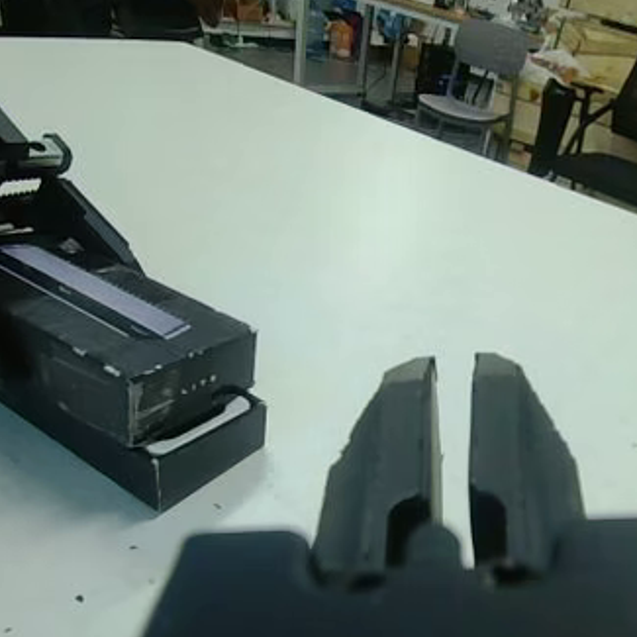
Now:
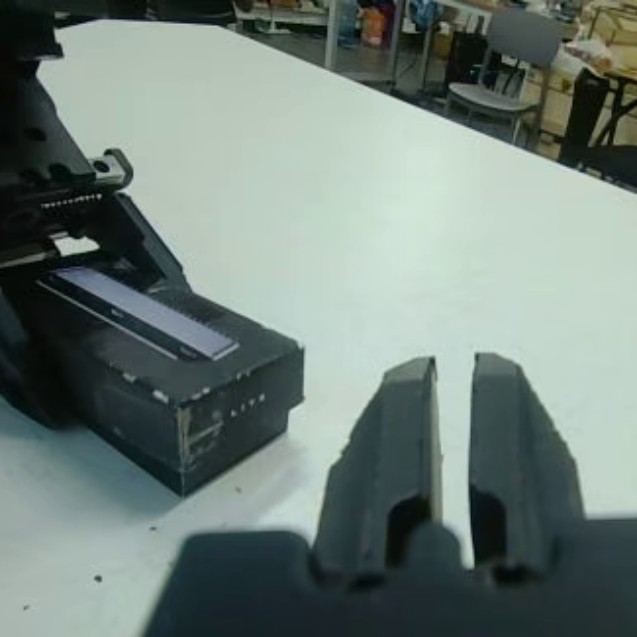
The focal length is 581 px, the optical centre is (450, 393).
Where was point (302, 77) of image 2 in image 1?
[267, 90]
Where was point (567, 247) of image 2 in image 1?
[538, 255]
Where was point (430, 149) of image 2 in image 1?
[400, 161]
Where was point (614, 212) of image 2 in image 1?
[583, 219]
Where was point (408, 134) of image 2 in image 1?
[379, 146]
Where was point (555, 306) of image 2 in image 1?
[528, 313]
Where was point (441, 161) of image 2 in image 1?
[412, 172]
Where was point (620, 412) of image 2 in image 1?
[593, 415]
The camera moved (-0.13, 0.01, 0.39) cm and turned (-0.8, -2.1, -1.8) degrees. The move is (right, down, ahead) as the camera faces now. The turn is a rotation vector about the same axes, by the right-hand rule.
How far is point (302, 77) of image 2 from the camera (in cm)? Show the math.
In image 1: (267, 90)
Lens distortion: small
Corrected for the turn = (267, 90) rotated by (0.8, 2.1, 1.8) degrees = (299, 78)
Shift in x = 299 - 302 = -3 px, too small to triangulate
Depth by eye ~ 69.0 cm
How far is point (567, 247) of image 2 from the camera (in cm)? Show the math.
In image 1: (538, 255)
Lens distortion: small
Corrected for the turn = (538, 255) rotated by (0.8, 2.1, 1.8) degrees = (565, 249)
Shift in x = 565 - 567 = -2 px, too small to triangulate
Depth by eye ~ 44.5 cm
